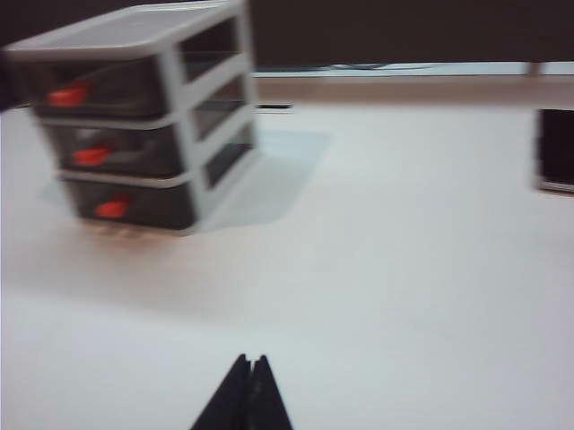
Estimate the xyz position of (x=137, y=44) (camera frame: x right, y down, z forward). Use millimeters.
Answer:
(-93, -102, 246)

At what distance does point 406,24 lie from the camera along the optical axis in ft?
1.856

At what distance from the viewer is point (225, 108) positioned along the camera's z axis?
0.366m

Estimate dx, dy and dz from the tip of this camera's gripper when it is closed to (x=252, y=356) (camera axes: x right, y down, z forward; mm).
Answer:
(-15, 48, 148)

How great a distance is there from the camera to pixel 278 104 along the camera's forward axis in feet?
1.927

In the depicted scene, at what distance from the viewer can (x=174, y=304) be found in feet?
0.935

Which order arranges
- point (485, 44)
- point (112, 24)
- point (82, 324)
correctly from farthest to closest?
point (485, 44) > point (112, 24) > point (82, 324)

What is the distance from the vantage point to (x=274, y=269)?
30.4 centimetres

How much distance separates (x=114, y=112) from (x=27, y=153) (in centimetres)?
33.7

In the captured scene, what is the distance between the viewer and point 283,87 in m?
0.645

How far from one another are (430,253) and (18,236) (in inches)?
14.11

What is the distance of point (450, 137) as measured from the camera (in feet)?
1.476

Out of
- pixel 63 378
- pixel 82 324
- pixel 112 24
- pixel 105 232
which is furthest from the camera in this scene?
pixel 105 232

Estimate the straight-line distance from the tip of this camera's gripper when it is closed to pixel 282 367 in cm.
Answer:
14.9

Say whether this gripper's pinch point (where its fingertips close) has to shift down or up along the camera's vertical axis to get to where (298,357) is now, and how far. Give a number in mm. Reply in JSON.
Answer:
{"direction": "down", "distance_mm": 48}

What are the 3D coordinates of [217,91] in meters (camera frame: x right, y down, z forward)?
(-0.064, -0.105, 0.351)

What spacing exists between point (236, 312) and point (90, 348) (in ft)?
0.308

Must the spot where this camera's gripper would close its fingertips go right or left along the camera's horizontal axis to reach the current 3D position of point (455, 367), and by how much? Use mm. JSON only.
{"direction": "right", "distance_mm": 99}

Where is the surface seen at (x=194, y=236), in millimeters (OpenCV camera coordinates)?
(-83, 20, 346)

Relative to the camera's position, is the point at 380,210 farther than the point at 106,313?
Yes

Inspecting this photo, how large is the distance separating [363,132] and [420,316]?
0.278 metres

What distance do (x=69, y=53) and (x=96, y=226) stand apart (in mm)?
169

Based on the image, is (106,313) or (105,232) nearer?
(106,313)

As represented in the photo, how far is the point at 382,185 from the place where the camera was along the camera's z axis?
38.3 centimetres

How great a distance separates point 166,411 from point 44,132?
227 millimetres

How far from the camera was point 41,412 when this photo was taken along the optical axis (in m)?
0.226
